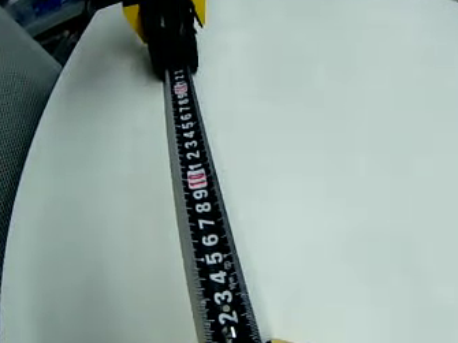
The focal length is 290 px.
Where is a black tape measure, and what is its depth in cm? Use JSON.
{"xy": [231, 335], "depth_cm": 11.3}
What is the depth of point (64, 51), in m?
1.122
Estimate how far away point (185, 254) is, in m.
0.149
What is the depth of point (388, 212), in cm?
16.1
